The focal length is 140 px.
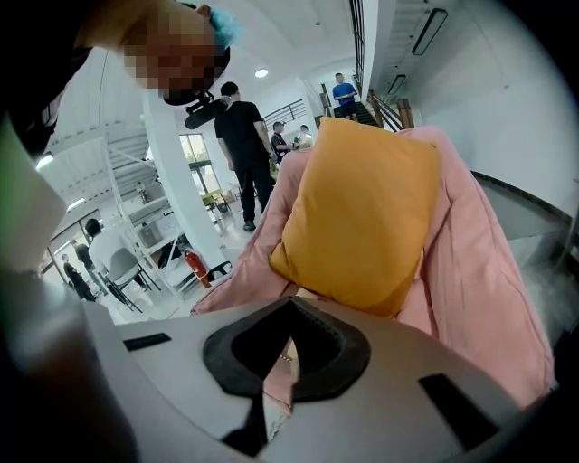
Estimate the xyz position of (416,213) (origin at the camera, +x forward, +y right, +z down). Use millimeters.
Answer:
(248, 285, -42)

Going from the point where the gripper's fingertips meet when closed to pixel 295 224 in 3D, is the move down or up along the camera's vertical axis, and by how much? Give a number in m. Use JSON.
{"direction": "up", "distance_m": 0.071}

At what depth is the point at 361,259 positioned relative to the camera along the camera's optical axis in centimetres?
27.4

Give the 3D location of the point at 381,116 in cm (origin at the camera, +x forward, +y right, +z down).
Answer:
(246.7, 226.2, -293.2)

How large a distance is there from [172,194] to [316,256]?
4.497ft

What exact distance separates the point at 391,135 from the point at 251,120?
1.385m

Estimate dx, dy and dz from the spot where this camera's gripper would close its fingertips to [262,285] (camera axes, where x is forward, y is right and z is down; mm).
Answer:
(205, -62, 74)

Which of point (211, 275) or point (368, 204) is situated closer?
point (368, 204)

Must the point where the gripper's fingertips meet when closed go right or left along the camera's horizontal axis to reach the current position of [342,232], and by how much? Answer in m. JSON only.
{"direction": "right", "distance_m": 0.116}

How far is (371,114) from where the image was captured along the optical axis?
289.8cm

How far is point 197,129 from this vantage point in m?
4.560

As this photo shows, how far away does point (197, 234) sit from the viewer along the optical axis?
1172mm

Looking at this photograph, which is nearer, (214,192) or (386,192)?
(386,192)

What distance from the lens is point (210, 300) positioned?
0.242 m

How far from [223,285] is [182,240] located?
2459 millimetres

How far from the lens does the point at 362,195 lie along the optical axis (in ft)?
0.902

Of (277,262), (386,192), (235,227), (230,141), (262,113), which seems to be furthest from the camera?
(262,113)

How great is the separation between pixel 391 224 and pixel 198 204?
4.804 ft

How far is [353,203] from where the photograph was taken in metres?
0.280

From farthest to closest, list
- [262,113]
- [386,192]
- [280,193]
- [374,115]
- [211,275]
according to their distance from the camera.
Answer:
[262,113] → [374,115] → [211,275] → [280,193] → [386,192]

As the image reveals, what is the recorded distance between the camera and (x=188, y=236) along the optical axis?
3.928 feet

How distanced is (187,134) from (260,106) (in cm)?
343.2

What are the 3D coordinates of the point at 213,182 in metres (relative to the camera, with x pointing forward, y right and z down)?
(5.064, -3.260, -2.081)

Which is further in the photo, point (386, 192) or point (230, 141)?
point (230, 141)

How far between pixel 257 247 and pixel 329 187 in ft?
0.837

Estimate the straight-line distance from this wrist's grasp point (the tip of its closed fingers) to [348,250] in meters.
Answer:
0.217

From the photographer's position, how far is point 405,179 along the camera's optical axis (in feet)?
0.824
